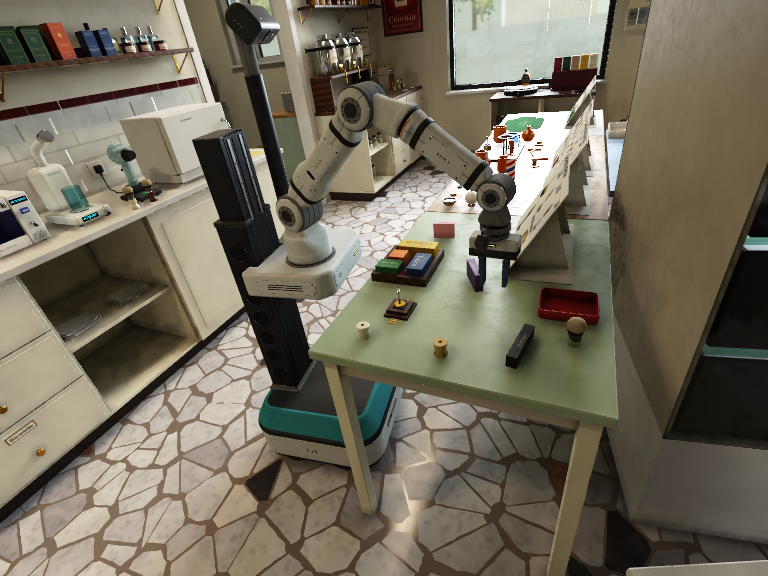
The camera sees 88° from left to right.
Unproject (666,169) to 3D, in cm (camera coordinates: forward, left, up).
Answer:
(110.1, -77.6, 32.6)

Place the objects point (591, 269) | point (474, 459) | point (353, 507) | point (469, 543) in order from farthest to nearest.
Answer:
1. point (474, 459)
2. point (353, 507)
3. point (469, 543)
4. point (591, 269)

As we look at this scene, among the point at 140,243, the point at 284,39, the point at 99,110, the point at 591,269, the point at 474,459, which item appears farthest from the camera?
the point at 284,39

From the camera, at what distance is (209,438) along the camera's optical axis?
1784 millimetres

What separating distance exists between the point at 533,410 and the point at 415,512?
30.95 inches

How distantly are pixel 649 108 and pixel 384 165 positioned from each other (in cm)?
338.6

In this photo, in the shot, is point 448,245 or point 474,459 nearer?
point 448,245

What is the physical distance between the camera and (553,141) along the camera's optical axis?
8.004 ft

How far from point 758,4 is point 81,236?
6.967ft

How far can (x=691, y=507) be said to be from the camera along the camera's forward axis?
119.0cm

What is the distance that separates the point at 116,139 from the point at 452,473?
245.1cm

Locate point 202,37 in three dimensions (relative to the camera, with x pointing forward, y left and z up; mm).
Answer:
(5690, 2579, 3559)

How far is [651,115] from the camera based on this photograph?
1218mm

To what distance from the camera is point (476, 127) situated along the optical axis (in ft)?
15.90

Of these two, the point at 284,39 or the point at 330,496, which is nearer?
the point at 330,496

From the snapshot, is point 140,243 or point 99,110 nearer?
point 140,243

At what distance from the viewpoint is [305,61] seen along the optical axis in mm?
3662

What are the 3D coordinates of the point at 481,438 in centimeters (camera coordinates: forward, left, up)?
(162.1, -39.5, -60.9)

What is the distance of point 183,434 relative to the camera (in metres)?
1.82

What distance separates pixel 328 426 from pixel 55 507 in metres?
1.16

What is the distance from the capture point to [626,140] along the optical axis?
1443 millimetres

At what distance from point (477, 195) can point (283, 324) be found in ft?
2.91

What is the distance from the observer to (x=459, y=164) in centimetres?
85.5
